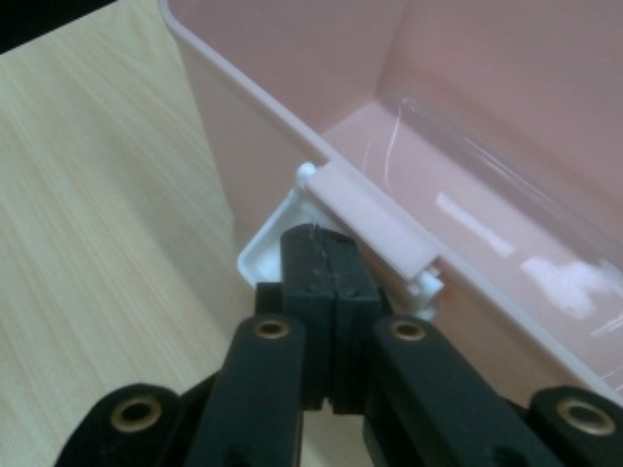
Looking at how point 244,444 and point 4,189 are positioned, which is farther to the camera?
point 4,189

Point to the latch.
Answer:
[273, 246]

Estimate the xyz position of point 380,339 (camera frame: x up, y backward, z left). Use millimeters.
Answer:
(-17, -69, -11)

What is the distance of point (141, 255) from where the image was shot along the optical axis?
0.226 m

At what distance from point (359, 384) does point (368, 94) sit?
9.07 inches

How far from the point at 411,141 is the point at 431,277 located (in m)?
0.203

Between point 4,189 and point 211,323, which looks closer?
point 211,323

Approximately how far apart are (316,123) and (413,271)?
193 millimetres

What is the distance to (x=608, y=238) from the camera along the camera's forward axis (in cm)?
23.4

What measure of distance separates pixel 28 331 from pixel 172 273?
77 mm

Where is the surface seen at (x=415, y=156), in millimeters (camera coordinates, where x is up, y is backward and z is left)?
(47, -263, -62)

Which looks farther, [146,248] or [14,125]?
[14,125]

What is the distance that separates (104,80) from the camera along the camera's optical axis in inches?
11.27

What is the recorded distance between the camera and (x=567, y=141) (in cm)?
22.6

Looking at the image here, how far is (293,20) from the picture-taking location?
0.192 meters

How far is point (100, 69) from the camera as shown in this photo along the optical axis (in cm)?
29.1

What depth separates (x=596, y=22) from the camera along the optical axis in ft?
0.624

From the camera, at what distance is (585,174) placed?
22.8cm
